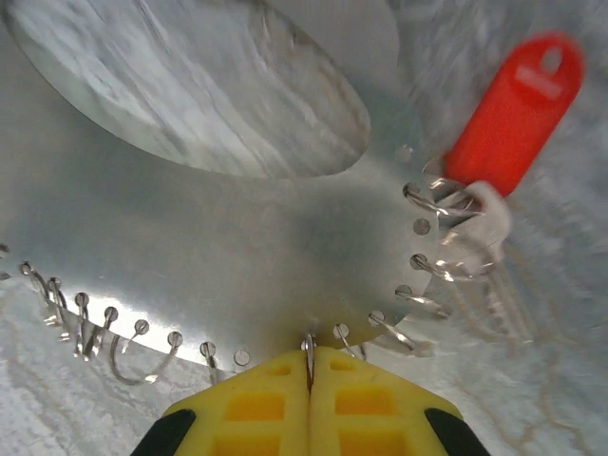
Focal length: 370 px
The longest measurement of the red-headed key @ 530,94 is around five centimetres.
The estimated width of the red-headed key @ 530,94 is two centimetres.
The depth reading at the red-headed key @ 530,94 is ten centimetres.
